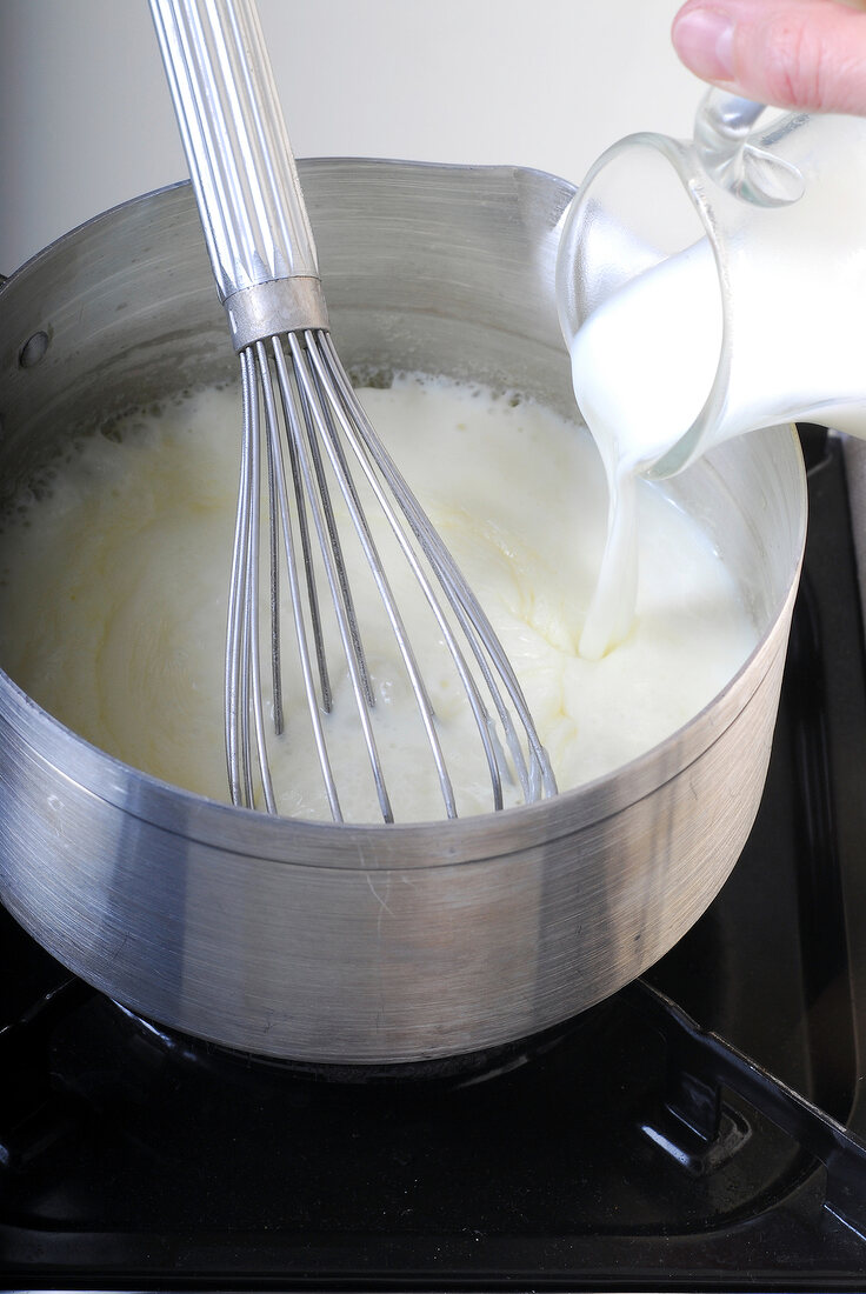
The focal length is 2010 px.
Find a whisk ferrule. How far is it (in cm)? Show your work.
Position in the image: (274, 309)
Edge pixels: (230, 322), (324, 295)
Apparent size = √((324 - 230)² + (322 - 295)²) = 98 px
Actual size ≈ 2.1 cm
Depth = focal length × actual size / apparent size = 2010 × 2.1 / 98 = 43.1 cm
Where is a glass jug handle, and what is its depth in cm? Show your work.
Position in the image: (745, 151)
Edge pixels: (703, 99), (788, 204)
Apparent size = √((788 - 703)² + (204 - 99)²) = 135 px
Actual size ≈ 2.7 cm
Depth = focal length × actual size / apparent size = 2010 × 2.7 / 135 = 40.2 cm
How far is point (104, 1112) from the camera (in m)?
0.419
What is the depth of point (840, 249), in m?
0.405
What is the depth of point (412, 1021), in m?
0.375
